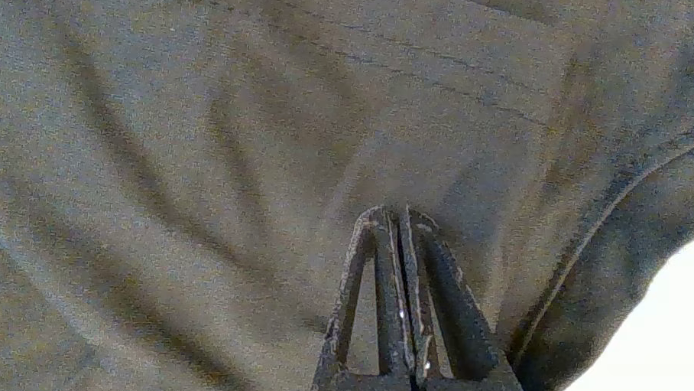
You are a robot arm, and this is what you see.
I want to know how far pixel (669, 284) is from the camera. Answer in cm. 15.7 centimetres
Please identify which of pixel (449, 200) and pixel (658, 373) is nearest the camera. pixel (449, 200)
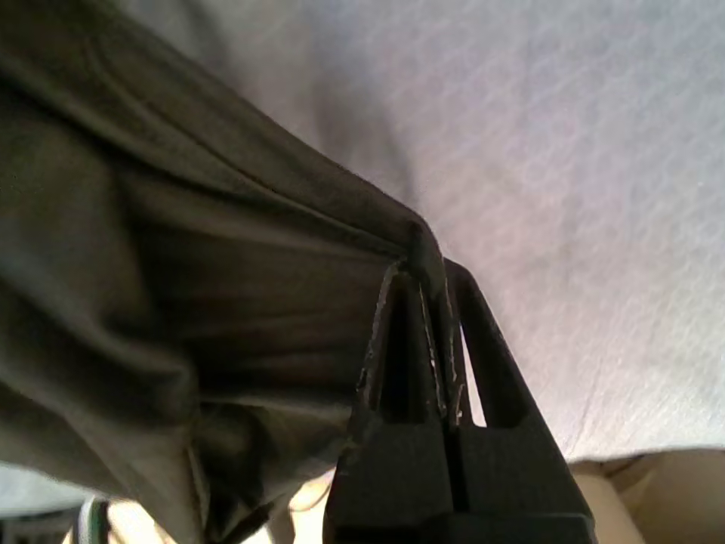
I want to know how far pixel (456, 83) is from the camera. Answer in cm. 13.6 centimetres
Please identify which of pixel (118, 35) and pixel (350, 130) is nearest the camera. pixel (118, 35)
